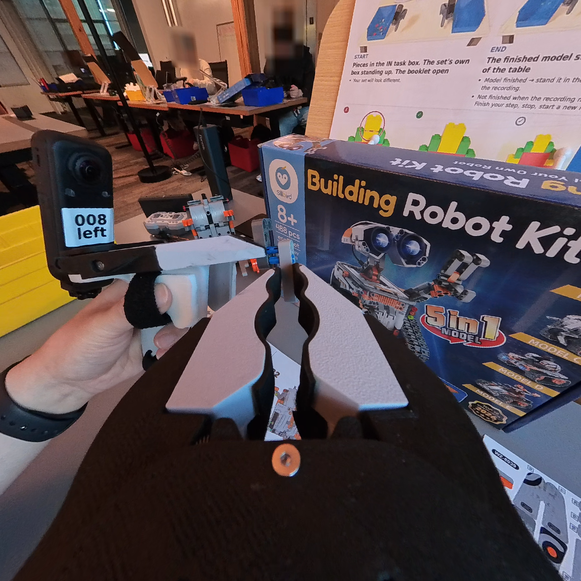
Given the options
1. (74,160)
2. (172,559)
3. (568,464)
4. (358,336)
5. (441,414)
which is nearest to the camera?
(172,559)

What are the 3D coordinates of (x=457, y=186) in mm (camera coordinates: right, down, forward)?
(108, -67, 158)

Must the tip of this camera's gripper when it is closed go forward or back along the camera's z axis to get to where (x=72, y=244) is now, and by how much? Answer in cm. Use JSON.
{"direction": "forward", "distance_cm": 3.9}

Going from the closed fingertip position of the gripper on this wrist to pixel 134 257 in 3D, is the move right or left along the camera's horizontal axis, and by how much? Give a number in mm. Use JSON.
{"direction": "left", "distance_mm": 91}

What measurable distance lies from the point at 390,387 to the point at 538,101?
0.966 ft

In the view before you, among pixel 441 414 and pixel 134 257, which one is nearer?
pixel 441 414

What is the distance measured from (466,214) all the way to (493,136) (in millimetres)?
136

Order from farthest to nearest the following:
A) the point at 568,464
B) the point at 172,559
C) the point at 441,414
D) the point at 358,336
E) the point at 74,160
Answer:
the point at 568,464 > the point at 74,160 > the point at 358,336 > the point at 441,414 > the point at 172,559

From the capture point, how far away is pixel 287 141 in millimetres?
257

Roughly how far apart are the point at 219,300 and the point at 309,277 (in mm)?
102

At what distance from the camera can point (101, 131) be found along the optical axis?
445.1 centimetres

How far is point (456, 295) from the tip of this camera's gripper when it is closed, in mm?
144

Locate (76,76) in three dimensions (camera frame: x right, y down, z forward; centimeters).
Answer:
(-391.1, -390.6, 445.3)

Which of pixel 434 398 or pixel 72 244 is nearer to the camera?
pixel 434 398

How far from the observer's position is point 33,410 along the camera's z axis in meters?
0.170

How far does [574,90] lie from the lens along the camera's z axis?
0.193m

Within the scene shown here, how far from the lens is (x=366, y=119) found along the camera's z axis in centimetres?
28.8

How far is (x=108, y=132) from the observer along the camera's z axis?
15.384ft

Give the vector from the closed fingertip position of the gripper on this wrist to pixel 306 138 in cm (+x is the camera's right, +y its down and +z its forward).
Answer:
(1.9, -14.9, 10.8)

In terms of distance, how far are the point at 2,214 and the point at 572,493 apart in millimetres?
2445

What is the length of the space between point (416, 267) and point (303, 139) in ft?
0.579

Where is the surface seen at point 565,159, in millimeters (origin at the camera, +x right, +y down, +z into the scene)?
(232, -110, 205)

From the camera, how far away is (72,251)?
16.6 cm

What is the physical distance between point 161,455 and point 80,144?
224mm

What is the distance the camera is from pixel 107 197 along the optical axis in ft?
0.671

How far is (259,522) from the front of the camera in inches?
1.66

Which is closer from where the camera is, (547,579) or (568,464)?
(547,579)
